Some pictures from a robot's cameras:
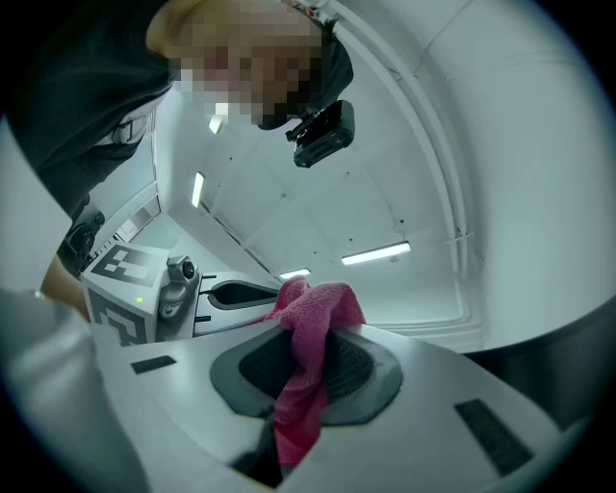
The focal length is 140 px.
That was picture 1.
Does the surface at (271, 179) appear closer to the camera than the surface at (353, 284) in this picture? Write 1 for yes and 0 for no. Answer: 1
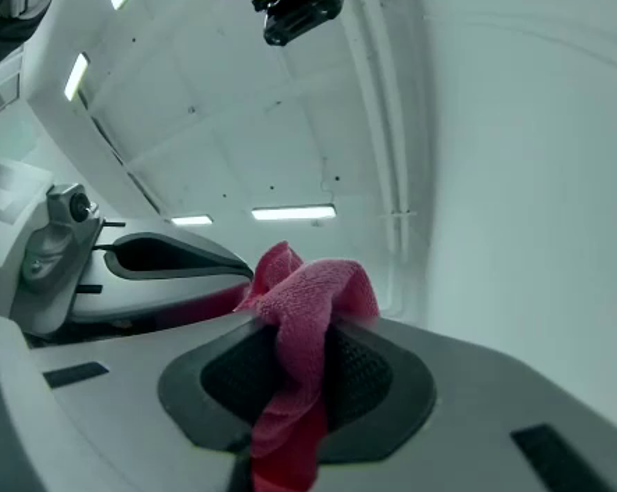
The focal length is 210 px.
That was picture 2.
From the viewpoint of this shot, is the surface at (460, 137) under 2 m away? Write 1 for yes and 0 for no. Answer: 1
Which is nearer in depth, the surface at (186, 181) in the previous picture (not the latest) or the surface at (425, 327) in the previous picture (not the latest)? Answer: The surface at (425, 327) in the previous picture (not the latest).
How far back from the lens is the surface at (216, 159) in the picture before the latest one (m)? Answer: 2.65 m.
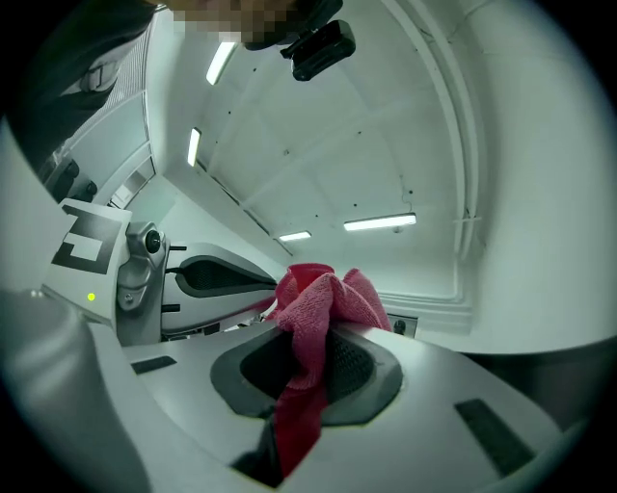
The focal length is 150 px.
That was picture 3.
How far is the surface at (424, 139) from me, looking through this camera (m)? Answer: 1.24 m.
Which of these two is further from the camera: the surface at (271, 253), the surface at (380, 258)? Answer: The surface at (271, 253).
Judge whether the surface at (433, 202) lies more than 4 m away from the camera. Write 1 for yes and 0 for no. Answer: 0
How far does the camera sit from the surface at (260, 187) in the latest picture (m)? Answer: 3.27 m.
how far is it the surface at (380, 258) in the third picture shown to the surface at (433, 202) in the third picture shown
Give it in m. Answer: 1.66 m.
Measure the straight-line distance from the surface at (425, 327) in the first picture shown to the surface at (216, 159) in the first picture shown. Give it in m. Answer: 5.39 m.
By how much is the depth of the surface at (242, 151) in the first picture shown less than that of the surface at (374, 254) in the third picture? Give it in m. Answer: 0.87 m.
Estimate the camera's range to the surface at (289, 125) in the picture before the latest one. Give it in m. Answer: 2.09 m.
